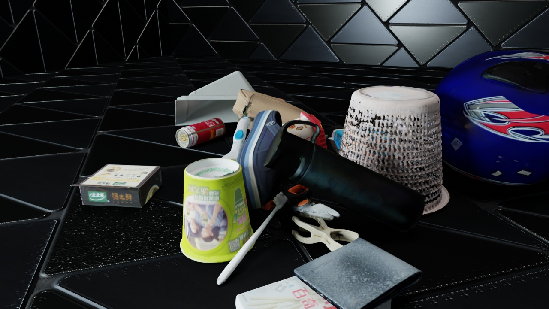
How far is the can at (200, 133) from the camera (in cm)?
104.2
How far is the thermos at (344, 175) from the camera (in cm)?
58.7
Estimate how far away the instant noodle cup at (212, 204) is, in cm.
57.1
